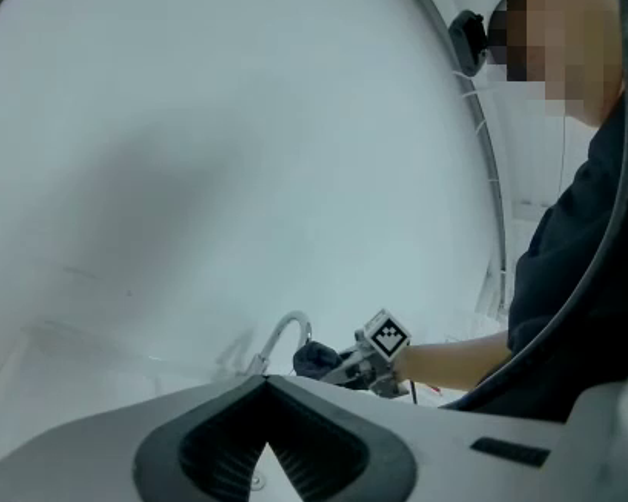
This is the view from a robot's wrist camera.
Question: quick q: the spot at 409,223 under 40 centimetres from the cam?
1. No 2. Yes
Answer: 1. No

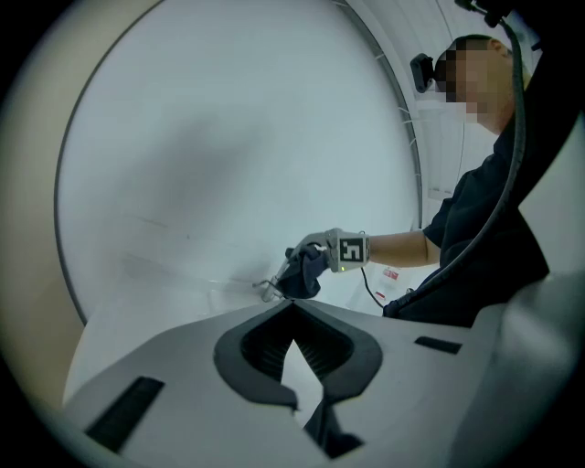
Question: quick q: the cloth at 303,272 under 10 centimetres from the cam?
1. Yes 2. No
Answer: 2. No

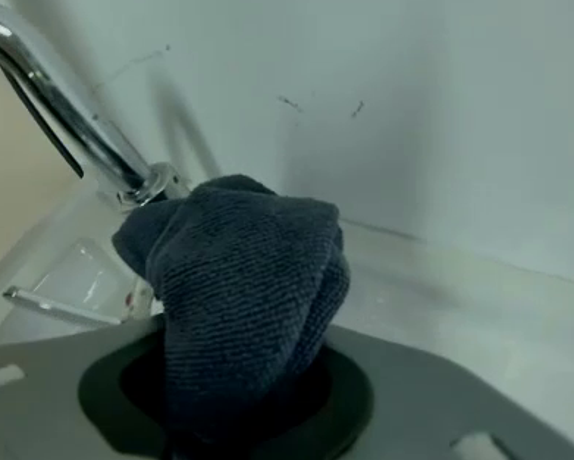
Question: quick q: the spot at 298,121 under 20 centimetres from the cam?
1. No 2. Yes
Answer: 2. Yes

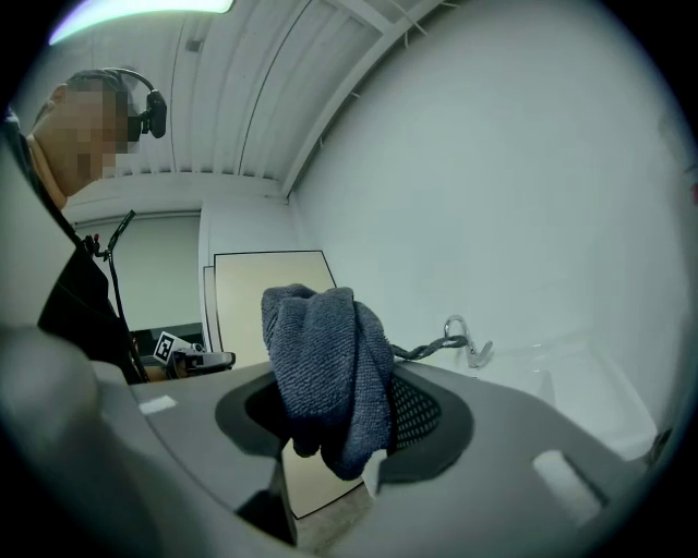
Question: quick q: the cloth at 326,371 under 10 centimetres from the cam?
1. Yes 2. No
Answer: 1. Yes

